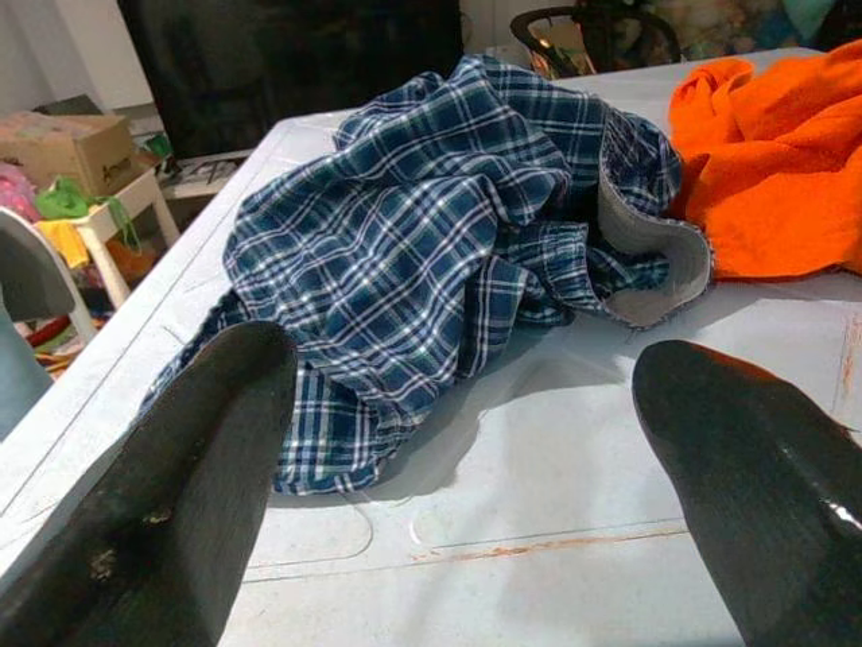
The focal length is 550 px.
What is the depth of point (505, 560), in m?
0.173
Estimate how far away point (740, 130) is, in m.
0.340
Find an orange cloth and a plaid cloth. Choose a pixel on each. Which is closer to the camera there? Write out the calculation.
Orange cloth: at (768, 142), depth: about 30.3 cm
Plaid cloth: at (399, 252), depth: about 24.3 cm
Compare the depths: 24.3 < 30.3
Answer: plaid cloth
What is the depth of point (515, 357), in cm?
25.8
